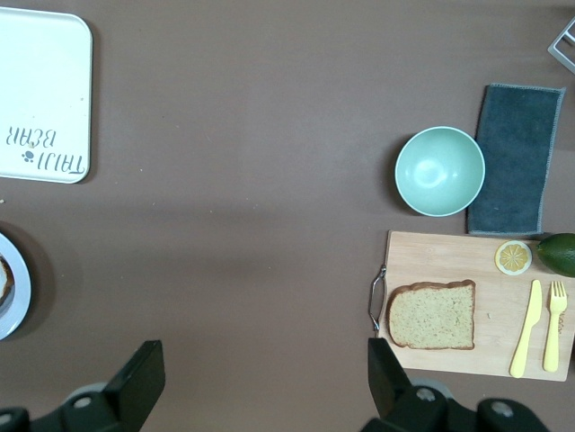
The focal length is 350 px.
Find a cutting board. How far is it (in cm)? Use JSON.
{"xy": [442, 258], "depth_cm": 57.2}
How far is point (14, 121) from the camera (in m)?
0.57
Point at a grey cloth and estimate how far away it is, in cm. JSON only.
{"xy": [519, 114], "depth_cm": 54.7}
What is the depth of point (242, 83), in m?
0.56
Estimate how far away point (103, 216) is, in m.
0.59
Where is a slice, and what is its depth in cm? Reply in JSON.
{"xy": [429, 314], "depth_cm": 56.6}
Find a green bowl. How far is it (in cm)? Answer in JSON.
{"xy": [440, 166], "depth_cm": 55.4}
